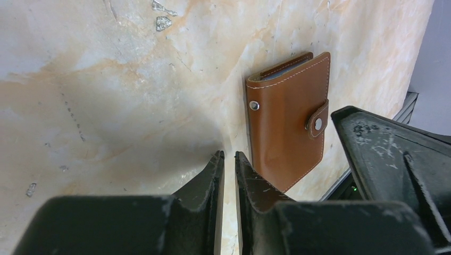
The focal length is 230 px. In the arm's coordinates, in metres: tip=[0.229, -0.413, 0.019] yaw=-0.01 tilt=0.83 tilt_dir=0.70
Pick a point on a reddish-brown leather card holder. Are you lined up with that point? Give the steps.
Reddish-brown leather card holder: at (287, 88)
Spot straight below the gripper: (229, 157)
Error right in the image ≈ 0.042 m
Error up in the image ≈ 0.041 m
Image right, in the arm's axes = (cos(yaw), sin(yaw)) = (cos(-0.01), sin(-0.01)) = (1.000, -0.010)
Image up, in the arm's axes = (-sin(yaw), cos(yaw)) = (0.010, 1.000)
Move = error right × image right + error up × image up = 0.042 × (1.000, -0.010) + 0.041 × (0.010, 1.000) = (0.042, 0.041) m
New position = tip + move = (0.229, -0.413) + (0.042, 0.041) = (0.271, -0.372) m
Length of the move = √(0.042² + 0.041²) = 0.059 m
Lined up (within 0.02 m)? 0.059 ≥ 0.02, so no
